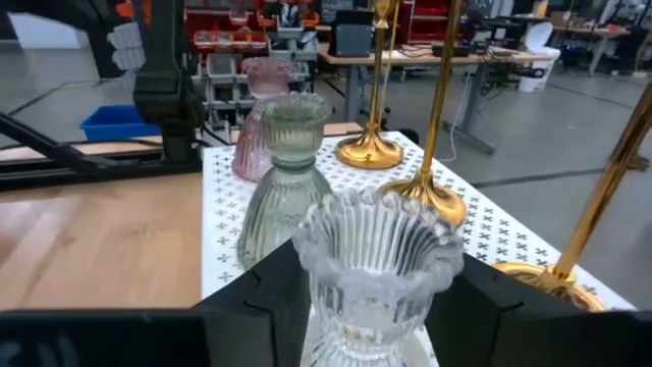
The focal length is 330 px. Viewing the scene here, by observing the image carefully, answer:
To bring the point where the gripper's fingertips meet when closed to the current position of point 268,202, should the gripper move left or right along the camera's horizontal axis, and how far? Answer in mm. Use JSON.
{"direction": "left", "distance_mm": 42}

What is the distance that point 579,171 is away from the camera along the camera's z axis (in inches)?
99.13

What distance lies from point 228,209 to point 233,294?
7.13 inches

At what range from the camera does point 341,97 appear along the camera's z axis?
376.5 centimetres

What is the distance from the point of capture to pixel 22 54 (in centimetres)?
453.8

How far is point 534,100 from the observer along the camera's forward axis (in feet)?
13.691

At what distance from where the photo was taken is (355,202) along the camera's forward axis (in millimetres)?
93

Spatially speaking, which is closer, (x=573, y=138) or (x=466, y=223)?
(x=466, y=223)

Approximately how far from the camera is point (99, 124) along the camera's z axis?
204.4 cm

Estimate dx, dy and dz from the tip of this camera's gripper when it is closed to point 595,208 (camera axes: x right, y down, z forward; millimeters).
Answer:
(97, -9, 21)

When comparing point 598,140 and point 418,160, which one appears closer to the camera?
point 418,160

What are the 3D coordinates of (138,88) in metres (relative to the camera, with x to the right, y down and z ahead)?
(-0.283, -0.146, 0.488)

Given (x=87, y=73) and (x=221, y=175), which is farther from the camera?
(x=87, y=73)

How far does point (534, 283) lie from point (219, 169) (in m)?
0.242

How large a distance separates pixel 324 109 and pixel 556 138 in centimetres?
367.8

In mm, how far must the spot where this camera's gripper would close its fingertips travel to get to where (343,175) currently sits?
180

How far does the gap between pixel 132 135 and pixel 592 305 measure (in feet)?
7.240

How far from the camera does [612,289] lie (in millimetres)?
1495

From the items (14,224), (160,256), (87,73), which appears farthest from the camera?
(87,73)

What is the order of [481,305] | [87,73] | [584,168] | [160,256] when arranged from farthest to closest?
[87,73]
[584,168]
[160,256]
[481,305]

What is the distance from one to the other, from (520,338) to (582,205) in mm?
2605

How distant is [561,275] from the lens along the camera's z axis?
0.149m

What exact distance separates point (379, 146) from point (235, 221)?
0.158m

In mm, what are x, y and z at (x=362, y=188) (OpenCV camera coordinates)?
(28, 2, 270)

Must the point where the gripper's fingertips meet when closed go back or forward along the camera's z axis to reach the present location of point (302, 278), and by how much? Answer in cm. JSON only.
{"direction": "back", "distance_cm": 2.8}

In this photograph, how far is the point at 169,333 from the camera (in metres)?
0.035

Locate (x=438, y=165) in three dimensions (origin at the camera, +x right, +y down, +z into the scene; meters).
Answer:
(0.105, -0.019, 0.310)
